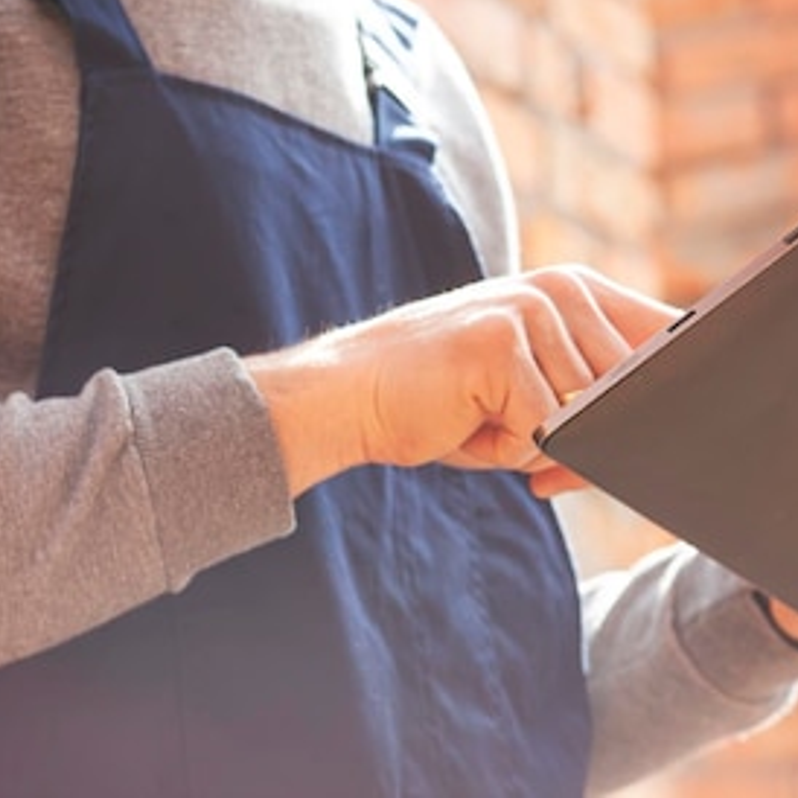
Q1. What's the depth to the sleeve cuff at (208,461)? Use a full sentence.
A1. From the lens, the sleeve cuff at (208,461) is about 1.66 meters away.

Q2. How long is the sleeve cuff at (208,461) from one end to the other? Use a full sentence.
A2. Based on the photo, the length of the sleeve cuff at (208,461) is estimated at 0.09 meters.

